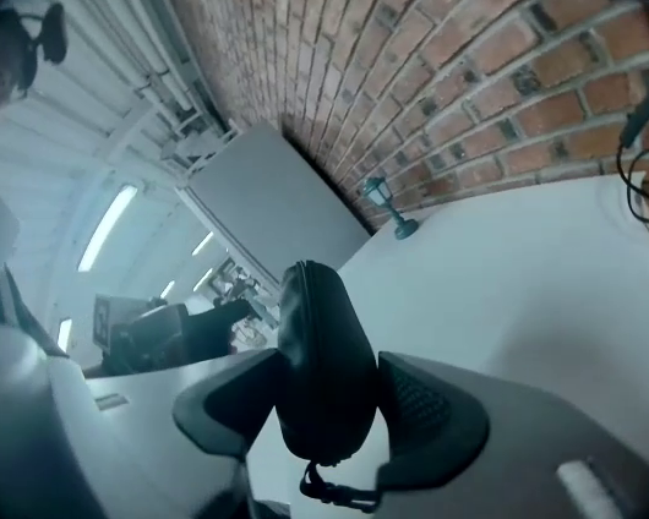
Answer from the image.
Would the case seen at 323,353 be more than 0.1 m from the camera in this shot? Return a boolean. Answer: False
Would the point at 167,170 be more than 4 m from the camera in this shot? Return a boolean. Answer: False
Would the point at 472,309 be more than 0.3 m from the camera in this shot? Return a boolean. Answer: False
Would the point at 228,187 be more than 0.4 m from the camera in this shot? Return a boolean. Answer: True
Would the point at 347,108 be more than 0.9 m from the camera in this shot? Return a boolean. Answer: False
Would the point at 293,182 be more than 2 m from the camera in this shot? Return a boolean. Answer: False
